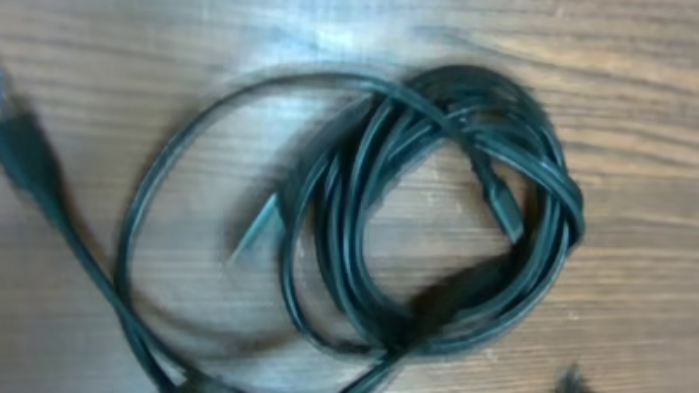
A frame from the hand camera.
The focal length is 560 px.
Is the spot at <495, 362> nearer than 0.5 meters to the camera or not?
Yep.
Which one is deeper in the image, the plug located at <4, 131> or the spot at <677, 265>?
The spot at <677, 265>.
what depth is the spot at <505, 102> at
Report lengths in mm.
214 millimeters.
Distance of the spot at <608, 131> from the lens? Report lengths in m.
0.234 meters.
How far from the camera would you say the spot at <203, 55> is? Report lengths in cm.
19.1 centimeters.
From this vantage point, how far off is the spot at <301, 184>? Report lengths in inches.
8.0 inches.
